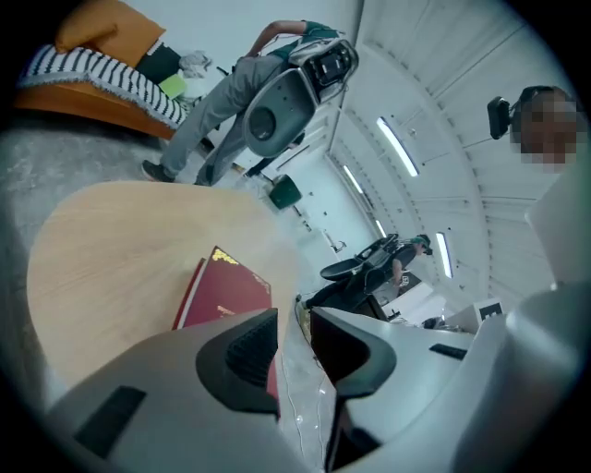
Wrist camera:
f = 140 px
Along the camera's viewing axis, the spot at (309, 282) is 6.9 ft out.
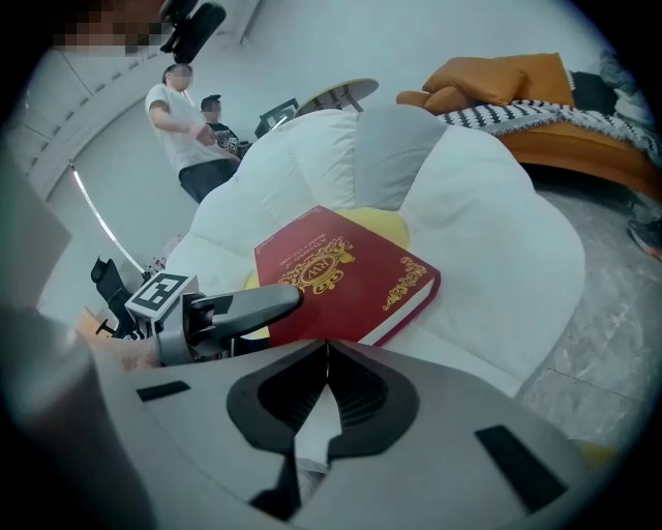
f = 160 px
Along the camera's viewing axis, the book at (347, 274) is 0.5 ft out.
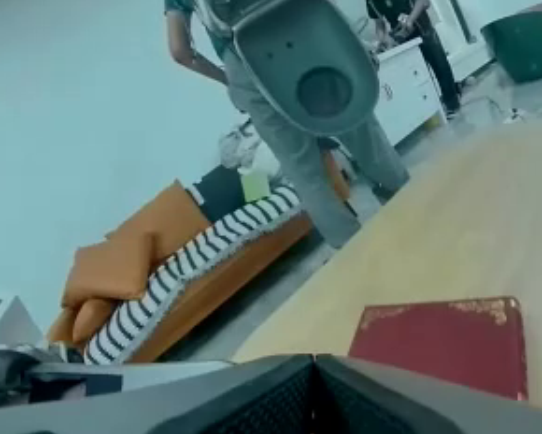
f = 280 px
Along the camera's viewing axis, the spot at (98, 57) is 5.1 ft out.
